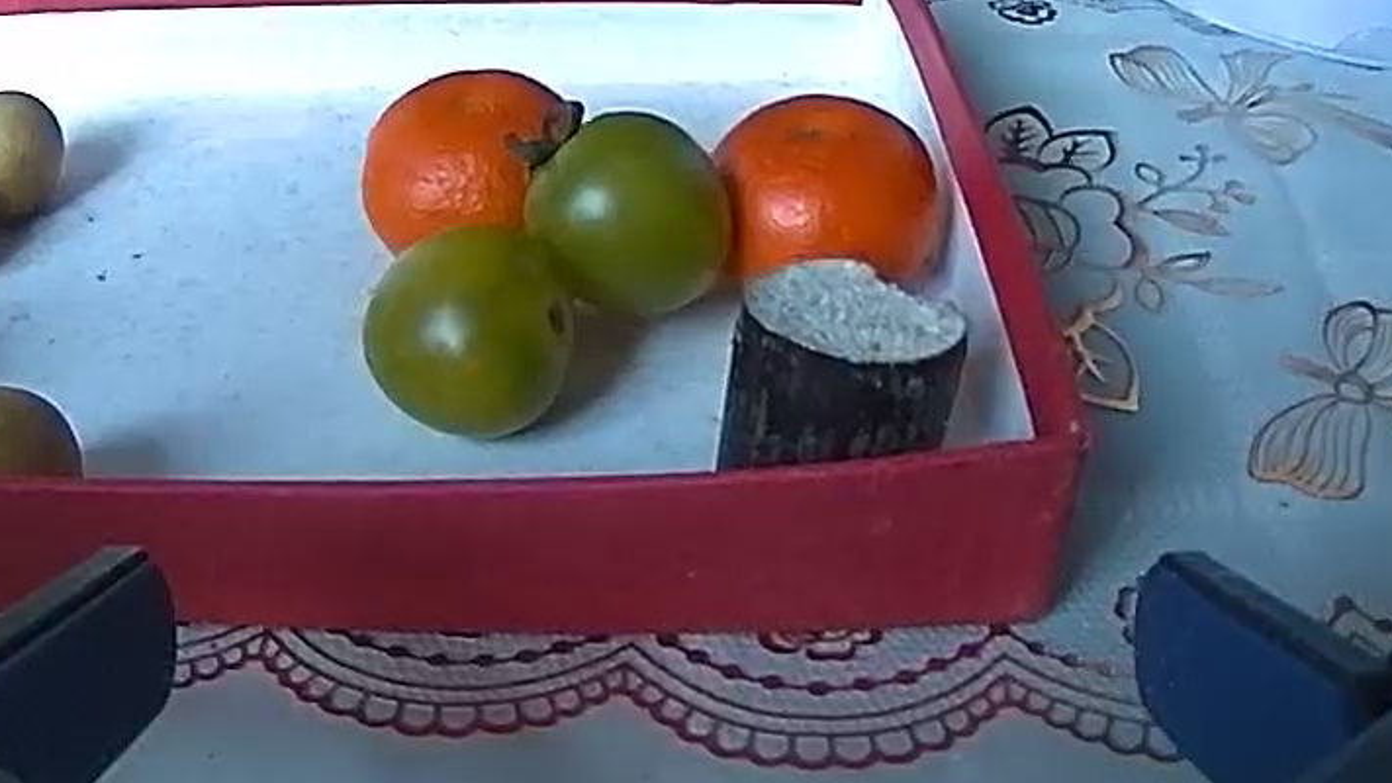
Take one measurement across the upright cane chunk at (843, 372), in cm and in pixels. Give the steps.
True span: about 3.3 cm
Edges: (731, 357), (960, 388)
Span in pixels = sqrt((960 - 731)^2 + (388 - 357)^2) = 231 px
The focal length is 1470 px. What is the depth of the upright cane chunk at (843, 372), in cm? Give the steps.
Depth = focal length * true span / span in pixels = 1470 * 3.3 / 231 = 21.0 cm
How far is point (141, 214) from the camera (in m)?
0.304
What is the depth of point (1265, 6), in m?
0.379
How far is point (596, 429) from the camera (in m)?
0.237
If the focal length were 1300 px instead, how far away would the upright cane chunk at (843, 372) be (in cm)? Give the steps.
Depth = focal length * true span / span in pixels = 1300 * 3.3 / 231 = 18.6 cm
